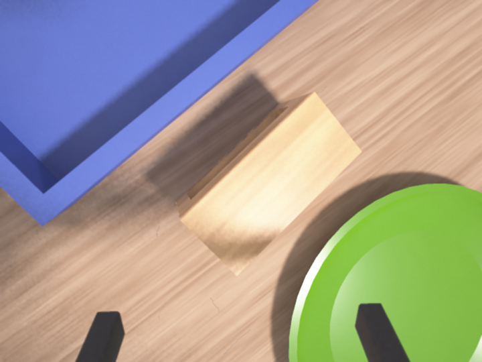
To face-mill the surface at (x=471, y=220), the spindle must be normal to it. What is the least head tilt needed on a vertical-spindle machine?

24 degrees

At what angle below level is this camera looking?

76 degrees

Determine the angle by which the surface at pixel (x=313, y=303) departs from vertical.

65 degrees

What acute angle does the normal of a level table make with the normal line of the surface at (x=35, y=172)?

90 degrees

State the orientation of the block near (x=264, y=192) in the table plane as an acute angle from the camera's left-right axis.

43 degrees

